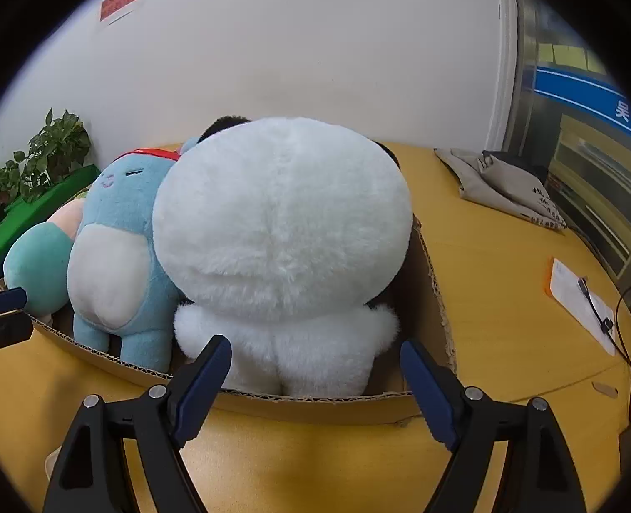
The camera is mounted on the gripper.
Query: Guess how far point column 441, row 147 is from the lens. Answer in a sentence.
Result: The depth of point column 441, row 147 is 28.9 in.
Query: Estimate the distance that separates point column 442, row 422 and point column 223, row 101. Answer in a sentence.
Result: Point column 442, row 422 and point column 223, row 101 are 36.1 in apart.
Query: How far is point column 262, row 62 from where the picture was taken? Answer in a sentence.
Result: The scene depth at point column 262, row 62 is 24.0 in.
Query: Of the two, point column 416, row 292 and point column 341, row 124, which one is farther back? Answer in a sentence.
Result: Between point column 416, row 292 and point column 341, row 124, the more distant from the lens is point column 341, row 124.
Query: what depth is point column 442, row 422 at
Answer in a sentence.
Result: Along the camera's viewing axis, point column 442, row 422 is 2.4 in out.
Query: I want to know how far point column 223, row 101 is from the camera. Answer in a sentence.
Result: Relative to the camera, point column 223, row 101 sits at a depth of 27.3 in.
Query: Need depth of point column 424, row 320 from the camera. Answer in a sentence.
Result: The z-distance from the camera to point column 424, row 320 is 5.8 in.
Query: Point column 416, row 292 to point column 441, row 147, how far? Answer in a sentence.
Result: Point column 416, row 292 and point column 441, row 147 sit about 30.6 in from each other.
